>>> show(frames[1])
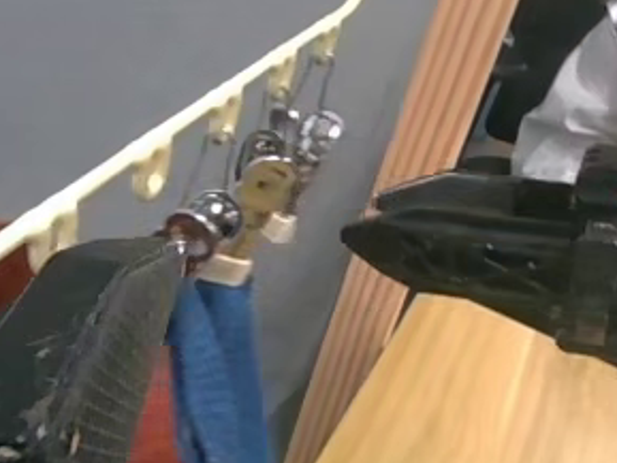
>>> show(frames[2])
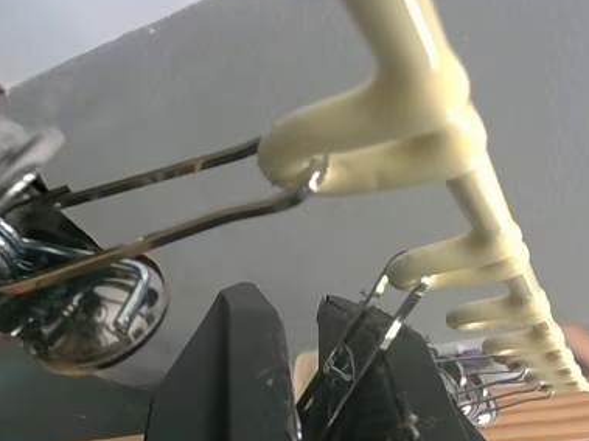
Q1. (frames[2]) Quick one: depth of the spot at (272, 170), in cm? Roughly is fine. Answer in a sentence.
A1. The photo places the spot at (272, 170) at a depth of 9 cm.

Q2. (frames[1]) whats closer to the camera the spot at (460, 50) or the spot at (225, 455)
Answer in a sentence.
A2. Of the spot at (460, 50) and the spot at (225, 455), the one in front from the camera's view is the spot at (225, 455).

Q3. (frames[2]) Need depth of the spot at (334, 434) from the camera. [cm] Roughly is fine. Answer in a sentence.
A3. Along the camera's viewing axis, the spot at (334, 434) is 8 cm out.

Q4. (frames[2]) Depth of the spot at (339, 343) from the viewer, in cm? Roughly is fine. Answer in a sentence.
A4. The camera's distance to the spot at (339, 343) comes out to 8 cm.

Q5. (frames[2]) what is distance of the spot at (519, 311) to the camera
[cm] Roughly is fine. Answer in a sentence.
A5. In camera coordinates, the spot at (519, 311) has a depth of 16 cm.

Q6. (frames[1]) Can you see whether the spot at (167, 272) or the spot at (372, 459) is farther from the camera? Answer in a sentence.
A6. Of the spot at (167, 272) and the spot at (372, 459), the one farther from the camera is the spot at (372, 459).

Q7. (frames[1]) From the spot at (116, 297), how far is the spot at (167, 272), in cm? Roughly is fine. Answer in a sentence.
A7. The actual distance between the spot at (116, 297) and the spot at (167, 272) is close to 2 cm.

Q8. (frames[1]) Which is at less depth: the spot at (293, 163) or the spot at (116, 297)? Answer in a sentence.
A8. Out of the spot at (293, 163) and the spot at (116, 297), closest to the camera is the spot at (116, 297).

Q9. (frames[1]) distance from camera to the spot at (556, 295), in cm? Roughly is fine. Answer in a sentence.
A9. In camera coordinates, the spot at (556, 295) has a depth of 23 cm.

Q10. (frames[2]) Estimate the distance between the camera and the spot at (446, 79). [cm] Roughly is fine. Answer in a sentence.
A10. The spot at (446, 79) has a depth from the camera of 8 cm.

